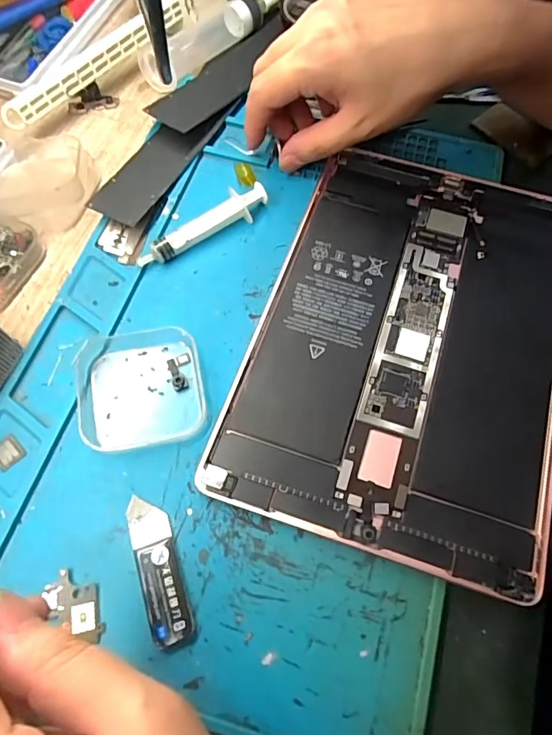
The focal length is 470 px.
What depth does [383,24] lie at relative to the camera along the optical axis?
23.6 centimetres

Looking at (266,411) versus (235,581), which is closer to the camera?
(235,581)

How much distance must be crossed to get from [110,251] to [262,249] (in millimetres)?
94

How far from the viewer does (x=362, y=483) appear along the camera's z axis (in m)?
0.240

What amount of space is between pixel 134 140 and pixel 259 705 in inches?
13.85

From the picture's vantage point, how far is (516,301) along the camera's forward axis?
0.884 feet

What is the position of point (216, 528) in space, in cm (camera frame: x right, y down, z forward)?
(-2.9, 7.9, 23.7)

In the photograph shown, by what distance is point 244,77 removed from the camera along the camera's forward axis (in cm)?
35.2

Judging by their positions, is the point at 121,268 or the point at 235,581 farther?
the point at 121,268

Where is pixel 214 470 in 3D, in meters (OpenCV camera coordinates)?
(-0.031, 0.052, 0.242)

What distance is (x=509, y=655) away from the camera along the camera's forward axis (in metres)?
0.212

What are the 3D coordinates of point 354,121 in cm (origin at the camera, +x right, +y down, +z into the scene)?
(4.6, -14.4, 26.7)

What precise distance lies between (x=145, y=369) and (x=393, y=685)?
0.642ft

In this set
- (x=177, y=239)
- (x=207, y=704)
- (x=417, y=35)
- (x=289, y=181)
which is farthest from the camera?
(x=289, y=181)

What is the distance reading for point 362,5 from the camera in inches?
9.51

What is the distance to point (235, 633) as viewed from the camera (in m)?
0.220

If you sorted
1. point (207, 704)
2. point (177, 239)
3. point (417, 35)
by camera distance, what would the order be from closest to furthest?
point (207, 704)
point (417, 35)
point (177, 239)

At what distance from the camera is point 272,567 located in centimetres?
23.0

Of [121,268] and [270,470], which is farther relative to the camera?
[121,268]

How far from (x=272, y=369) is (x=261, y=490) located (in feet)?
0.218

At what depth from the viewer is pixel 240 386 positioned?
261 mm

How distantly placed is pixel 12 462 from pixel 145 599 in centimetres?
9.7

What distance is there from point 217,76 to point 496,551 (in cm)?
36.6
